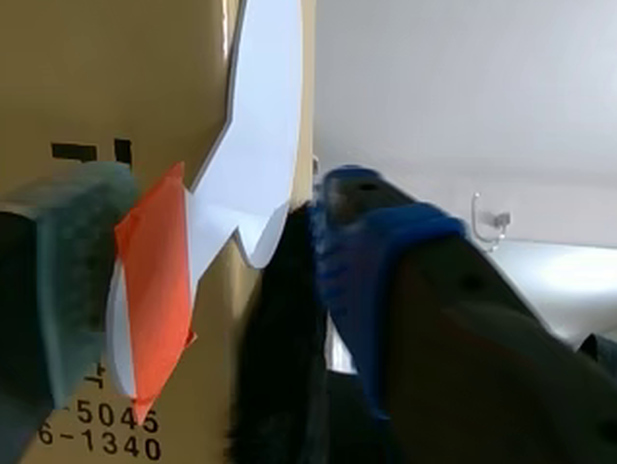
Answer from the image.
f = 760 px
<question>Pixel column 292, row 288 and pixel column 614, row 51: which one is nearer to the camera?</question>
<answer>pixel column 292, row 288</answer>
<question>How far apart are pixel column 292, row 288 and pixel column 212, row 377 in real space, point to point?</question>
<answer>3 cm</answer>
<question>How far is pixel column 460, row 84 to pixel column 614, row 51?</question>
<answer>39 cm</answer>
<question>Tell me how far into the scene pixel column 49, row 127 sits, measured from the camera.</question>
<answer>14 cm</answer>
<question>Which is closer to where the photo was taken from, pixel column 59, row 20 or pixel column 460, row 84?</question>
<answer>pixel column 59, row 20</answer>
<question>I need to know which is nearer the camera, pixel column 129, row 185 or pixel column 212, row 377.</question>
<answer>pixel column 129, row 185</answer>
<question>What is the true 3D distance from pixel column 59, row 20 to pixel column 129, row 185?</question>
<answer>4 cm</answer>
